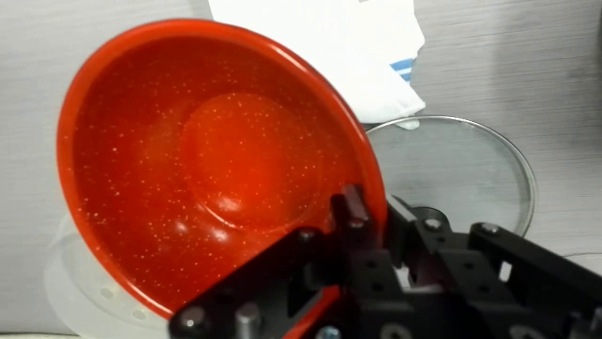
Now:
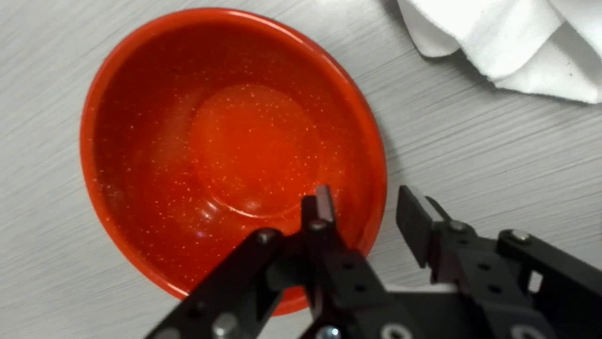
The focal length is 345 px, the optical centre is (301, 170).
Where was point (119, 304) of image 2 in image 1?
[20, 186]
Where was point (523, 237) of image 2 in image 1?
on the gripper
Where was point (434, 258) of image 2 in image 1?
on the gripper
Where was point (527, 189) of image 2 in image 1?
hidden
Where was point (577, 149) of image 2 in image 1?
hidden
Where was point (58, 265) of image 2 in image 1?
out of view
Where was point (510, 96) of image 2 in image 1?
hidden
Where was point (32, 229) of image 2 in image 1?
out of view
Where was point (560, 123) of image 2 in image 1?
hidden
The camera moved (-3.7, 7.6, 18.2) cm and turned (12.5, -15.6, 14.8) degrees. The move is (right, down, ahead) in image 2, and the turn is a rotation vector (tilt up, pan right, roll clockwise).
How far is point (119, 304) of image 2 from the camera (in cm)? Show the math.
Same point in image 1: (20, 186)
Lens distortion: small
With the camera's turn undone = (20, 186) rotated by (-12.5, 15.6, -14.8) degrees = (161, 308)
Disparity in x = 161 - 119 = 42 px
Pixels from centre = 161 - 301 = -140 px
Depth = (focal length * move right - pixels from centre * move ahead) / disparity = (345 * (-3.7) - (-140) * 18.2) / 42 = (-1276.5 - (-2548)) / 42 = 1271.5 / 42 = 30.3 cm
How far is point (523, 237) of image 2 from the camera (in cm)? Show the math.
Same point in image 1: it moves with the camera, so can't triangulate
Depth by eye ≈ 11.9 cm
